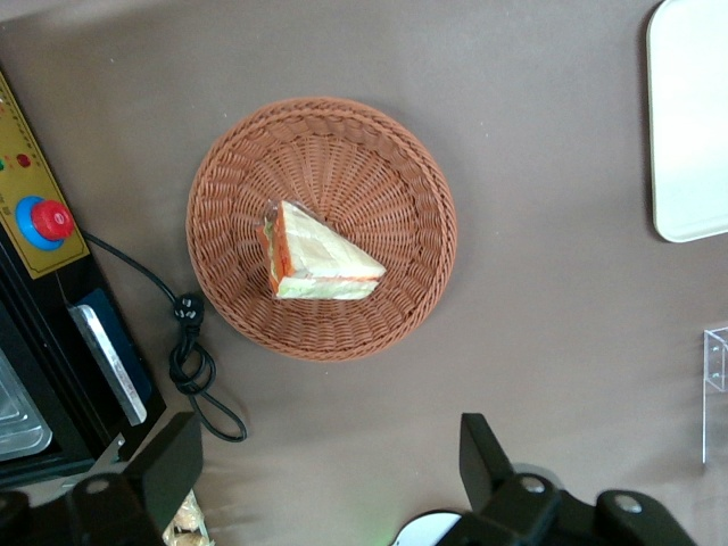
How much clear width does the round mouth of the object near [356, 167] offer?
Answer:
273 mm
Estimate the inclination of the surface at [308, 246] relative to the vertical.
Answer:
13°
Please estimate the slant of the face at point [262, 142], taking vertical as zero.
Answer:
30°
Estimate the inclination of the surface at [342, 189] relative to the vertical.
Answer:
86°
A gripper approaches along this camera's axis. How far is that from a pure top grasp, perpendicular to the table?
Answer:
18°
